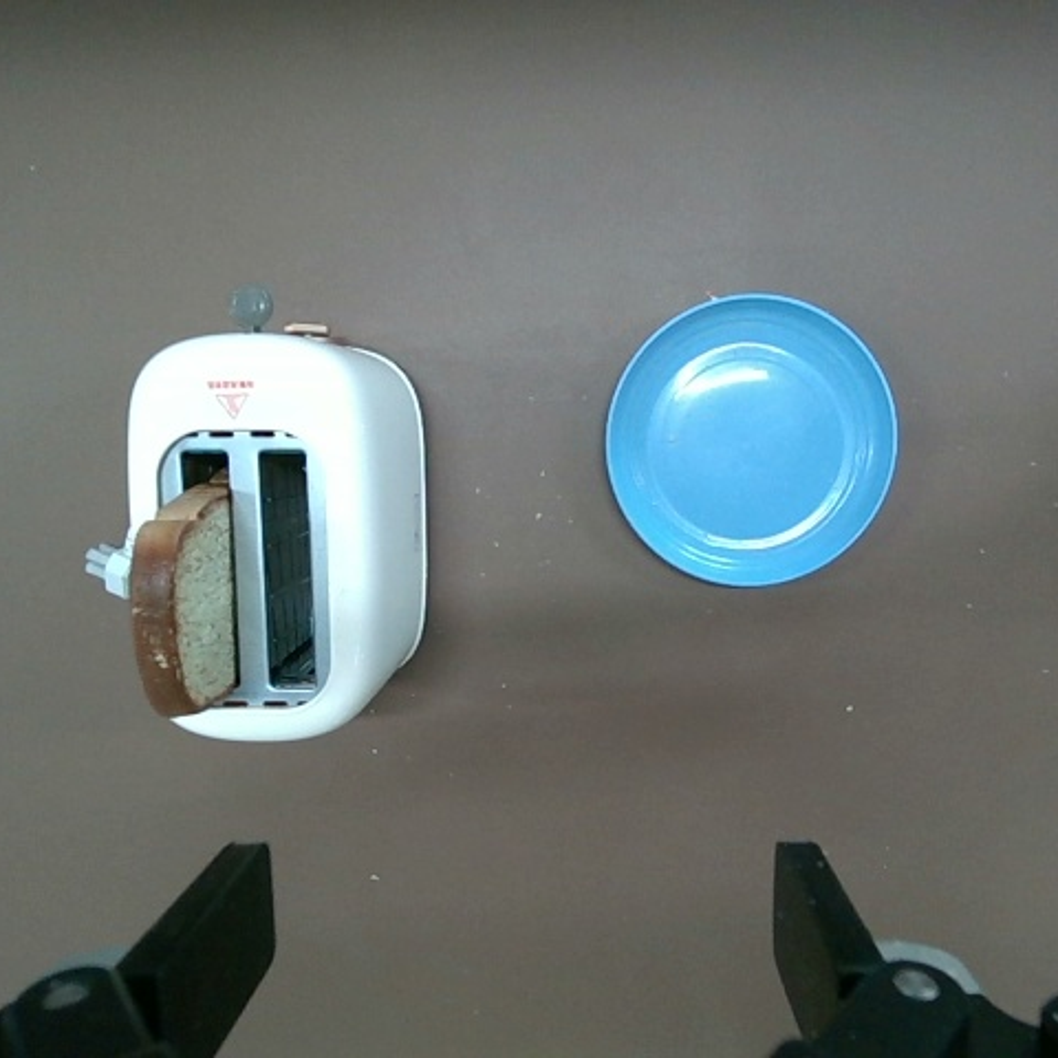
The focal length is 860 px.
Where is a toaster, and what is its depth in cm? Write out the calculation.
Position in the image: (311, 419)
Opposite edges: (256, 325), (256, 739)
Size in pixels = 739 − 325 = 414 px
Actual size ≈ 22.4 cm
Depth = focal length × actual size / size in pixels = 860 × 22.4 / 414 = 46.5 cm
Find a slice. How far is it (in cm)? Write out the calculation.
Position in the image: (184, 567)
Opposite edges: (178, 498), (187, 712)
Size in pixels = √((187 − 178)² + (712 − 498)²) = 214 px
Actual size ≈ 10.3 cm
Depth = focal length × actual size / size in pixels = 860 × 10.3 / 214 = 41.4 cm
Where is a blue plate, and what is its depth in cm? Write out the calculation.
Position in the image: (752, 419)
Opposite edges: (751, 294), (751, 585)
Size in pixels = 585 − 294 = 291 px
Actual size ≈ 19.8 cm
Depth = focal length × actual size / size in pixels = 860 × 19.8 / 291 = 58.5 cm
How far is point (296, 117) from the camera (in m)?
0.576
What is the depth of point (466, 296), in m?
0.592
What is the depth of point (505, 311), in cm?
59.3
